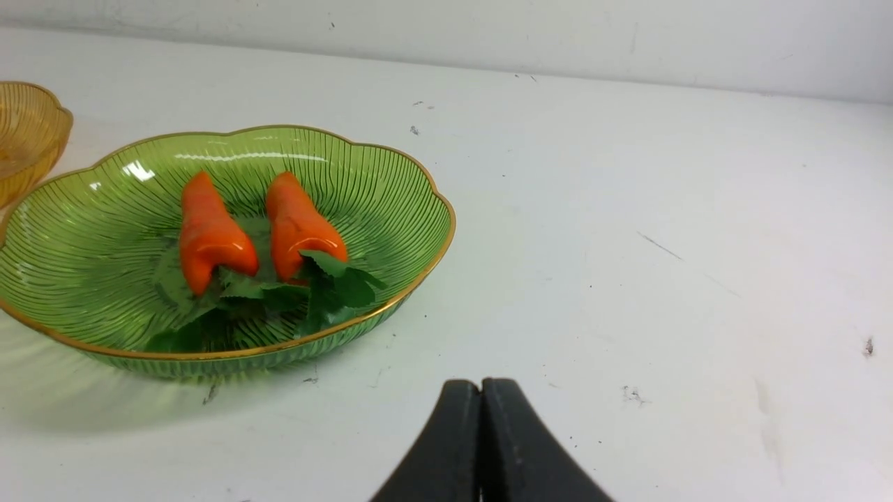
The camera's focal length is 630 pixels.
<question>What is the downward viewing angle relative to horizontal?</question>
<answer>34 degrees</answer>
